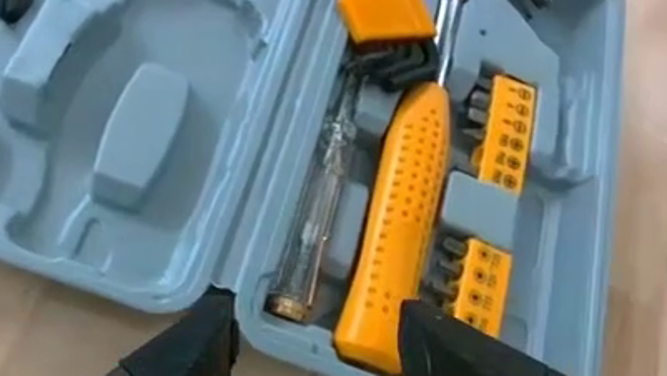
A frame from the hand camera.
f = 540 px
> Judging by the photo, are the gripper fingertips left of the hammer at pixel <418, 188> or right of it?
left
> In relation to the screwdriver at pixel <313, 223>, is the hammer at pixel <418, 188> right or left in the image?
right
